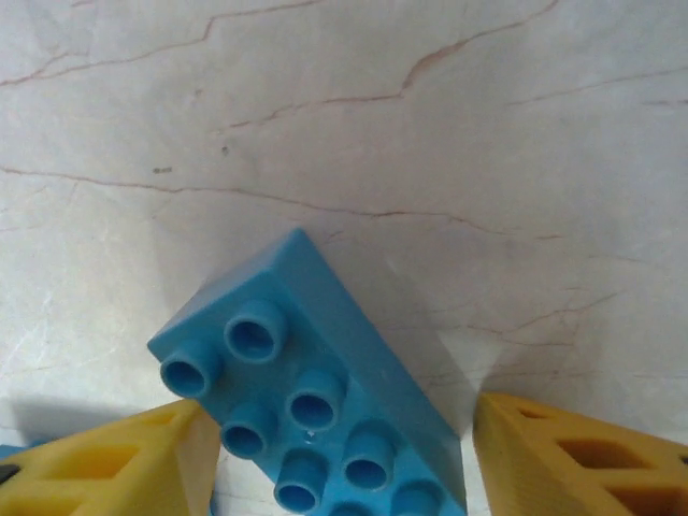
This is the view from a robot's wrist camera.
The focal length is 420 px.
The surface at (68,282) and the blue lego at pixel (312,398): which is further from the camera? The surface at (68,282).
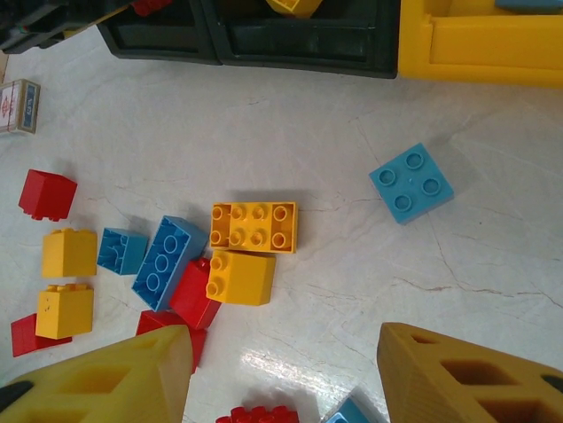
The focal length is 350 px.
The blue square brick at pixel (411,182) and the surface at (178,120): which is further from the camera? The surface at (178,120).
